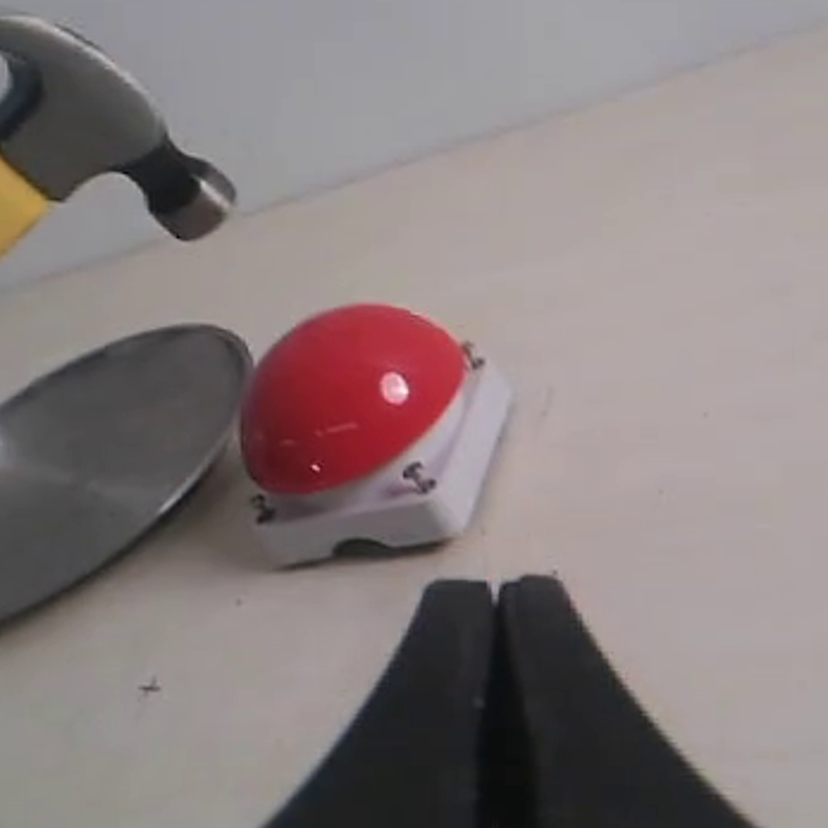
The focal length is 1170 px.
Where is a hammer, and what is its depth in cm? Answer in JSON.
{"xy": [75, 120], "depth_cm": 37.7}
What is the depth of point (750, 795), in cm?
29.6
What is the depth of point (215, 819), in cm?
36.7
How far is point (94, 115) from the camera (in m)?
0.38
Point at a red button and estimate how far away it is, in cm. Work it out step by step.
Pixel: (361, 378)
Edge pixels: (241, 445), (452, 339)
Size in the image = sqrt((452 - 241)^2 + (445 - 339)^2) = 236 px
True size ≈ 8.9 cm
Depth = focal length * true size / size in the image = 1170 * 8.9 / 236 = 44.1 cm
